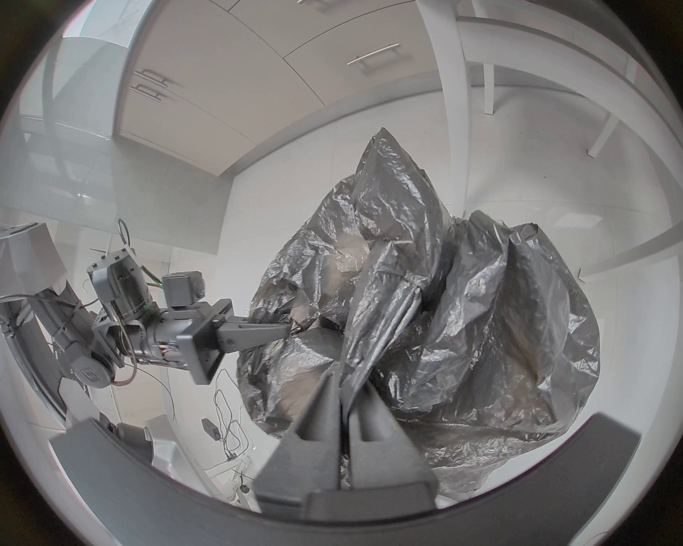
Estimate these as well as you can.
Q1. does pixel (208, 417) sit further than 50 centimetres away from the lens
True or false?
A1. true

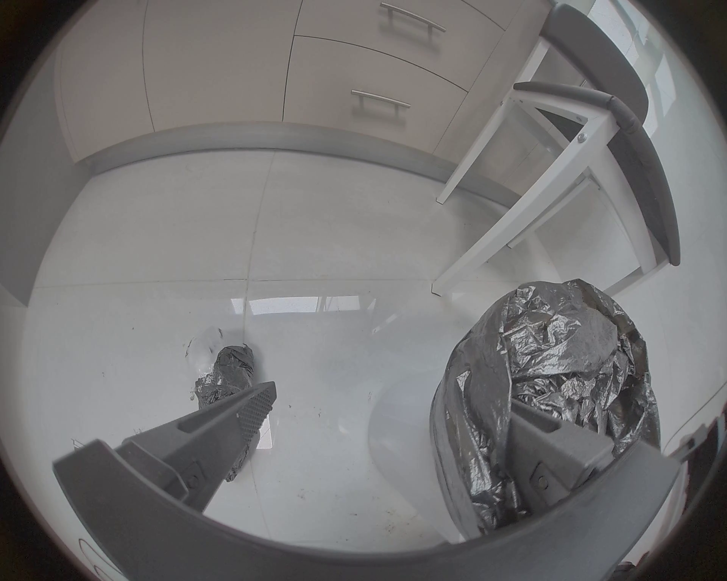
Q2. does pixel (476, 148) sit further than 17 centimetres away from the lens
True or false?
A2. true

